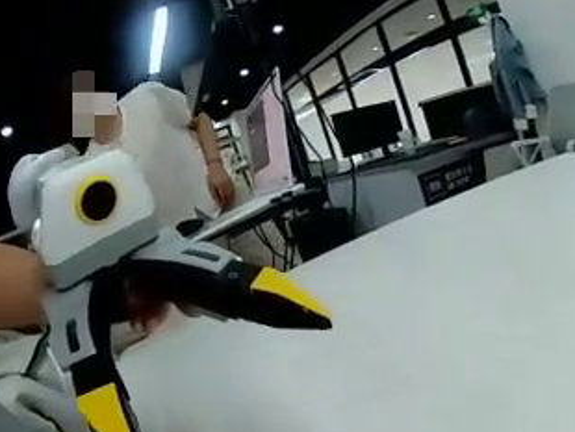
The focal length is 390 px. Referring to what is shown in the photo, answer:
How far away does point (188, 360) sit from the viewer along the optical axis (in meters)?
0.437

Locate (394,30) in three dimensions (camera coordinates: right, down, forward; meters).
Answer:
(0.992, -1.997, 3.715)

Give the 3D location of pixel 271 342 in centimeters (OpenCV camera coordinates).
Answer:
(-1.8, 13.0, 39.6)

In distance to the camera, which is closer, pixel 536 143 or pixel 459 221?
pixel 459 221

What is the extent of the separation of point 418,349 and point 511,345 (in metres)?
0.073

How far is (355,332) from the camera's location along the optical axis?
34.3cm

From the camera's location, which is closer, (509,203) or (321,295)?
(321,295)

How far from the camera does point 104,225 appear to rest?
21.1cm

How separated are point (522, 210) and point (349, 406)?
449 millimetres

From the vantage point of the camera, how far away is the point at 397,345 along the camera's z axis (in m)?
0.290

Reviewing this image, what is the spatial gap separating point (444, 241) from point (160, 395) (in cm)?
40.6

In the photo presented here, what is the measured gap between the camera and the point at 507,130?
2158mm

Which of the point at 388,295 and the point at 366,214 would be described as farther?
the point at 366,214

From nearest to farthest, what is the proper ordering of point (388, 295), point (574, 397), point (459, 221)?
point (574, 397)
point (388, 295)
point (459, 221)

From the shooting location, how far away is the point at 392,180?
217.2 centimetres

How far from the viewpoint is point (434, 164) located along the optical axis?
2.037 meters

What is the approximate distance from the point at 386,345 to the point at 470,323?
2.79 inches

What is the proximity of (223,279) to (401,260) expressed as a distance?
0.331 meters

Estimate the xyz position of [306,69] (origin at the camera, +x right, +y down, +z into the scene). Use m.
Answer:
(0.180, -1.911, 4.873)

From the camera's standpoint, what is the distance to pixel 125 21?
284.4 cm

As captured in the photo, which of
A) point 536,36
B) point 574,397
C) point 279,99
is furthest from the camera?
point 536,36

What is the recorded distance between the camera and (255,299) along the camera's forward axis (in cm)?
21.1

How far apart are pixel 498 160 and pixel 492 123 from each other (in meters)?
0.268
